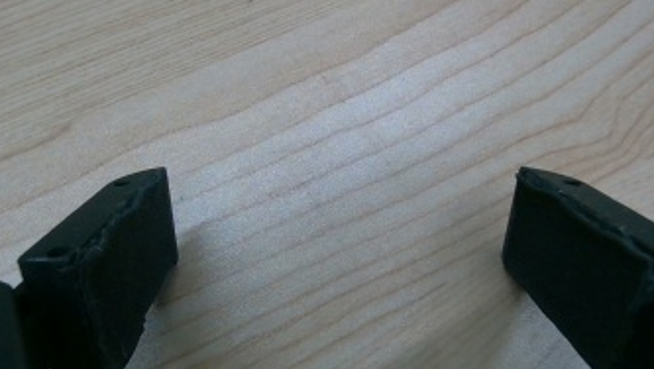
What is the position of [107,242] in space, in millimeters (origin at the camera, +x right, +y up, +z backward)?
(-34, -9, -65)

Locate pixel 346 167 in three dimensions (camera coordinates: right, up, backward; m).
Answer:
(0.005, 0.004, -0.115)

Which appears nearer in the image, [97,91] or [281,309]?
[281,309]

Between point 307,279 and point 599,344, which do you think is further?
point 307,279

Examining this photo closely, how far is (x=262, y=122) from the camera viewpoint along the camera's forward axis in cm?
12.0

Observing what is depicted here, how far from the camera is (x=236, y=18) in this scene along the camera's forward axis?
5.38 inches

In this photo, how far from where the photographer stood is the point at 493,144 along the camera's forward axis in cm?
12.0

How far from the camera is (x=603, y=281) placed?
0.069 meters

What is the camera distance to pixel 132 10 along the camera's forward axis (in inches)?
5.38

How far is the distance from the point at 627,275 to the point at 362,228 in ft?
0.185

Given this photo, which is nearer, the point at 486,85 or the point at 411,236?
the point at 411,236

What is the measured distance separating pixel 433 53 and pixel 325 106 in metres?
0.039

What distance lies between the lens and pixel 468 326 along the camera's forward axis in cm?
9.8

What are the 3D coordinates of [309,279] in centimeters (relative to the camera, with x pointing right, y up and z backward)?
(-0.4, -2.3, -10.1)

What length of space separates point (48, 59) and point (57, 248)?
0.093 metres

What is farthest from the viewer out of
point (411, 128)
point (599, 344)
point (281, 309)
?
point (411, 128)

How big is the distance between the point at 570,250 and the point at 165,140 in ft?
0.327

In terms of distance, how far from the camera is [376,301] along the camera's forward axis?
0.327 ft

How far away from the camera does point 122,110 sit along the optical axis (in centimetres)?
12.0

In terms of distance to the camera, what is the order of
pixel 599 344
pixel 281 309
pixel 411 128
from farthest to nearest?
pixel 411 128 > pixel 281 309 > pixel 599 344

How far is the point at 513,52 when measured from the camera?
135 mm

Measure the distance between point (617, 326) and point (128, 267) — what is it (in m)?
0.080
